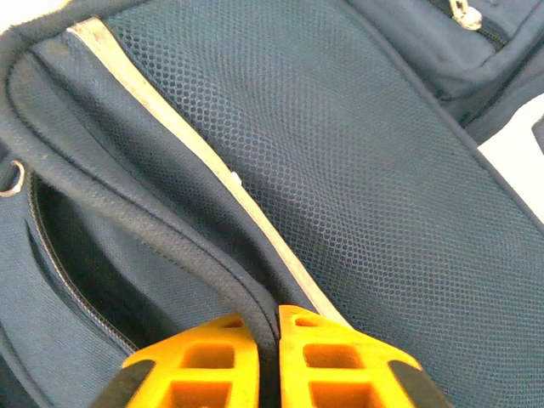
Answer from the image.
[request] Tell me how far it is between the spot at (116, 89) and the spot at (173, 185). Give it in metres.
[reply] 0.029 m.
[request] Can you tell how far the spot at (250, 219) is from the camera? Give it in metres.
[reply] 0.094 m.
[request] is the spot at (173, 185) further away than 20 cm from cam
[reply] No.
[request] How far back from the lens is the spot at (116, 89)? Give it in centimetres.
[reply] 8.8 cm.
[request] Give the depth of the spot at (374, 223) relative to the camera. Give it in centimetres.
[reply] 11.8 cm.
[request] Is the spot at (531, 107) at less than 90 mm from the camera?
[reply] No.
